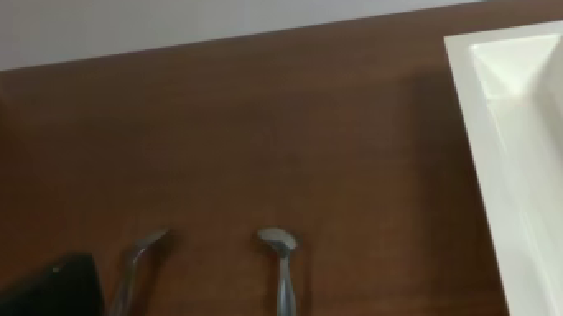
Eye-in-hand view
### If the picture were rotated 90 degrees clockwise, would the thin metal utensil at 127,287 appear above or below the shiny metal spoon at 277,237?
Above

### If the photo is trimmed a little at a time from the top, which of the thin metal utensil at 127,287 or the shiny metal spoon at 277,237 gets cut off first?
The shiny metal spoon

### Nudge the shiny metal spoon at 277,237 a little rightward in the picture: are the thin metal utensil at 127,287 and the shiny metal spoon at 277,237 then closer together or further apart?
Further apart

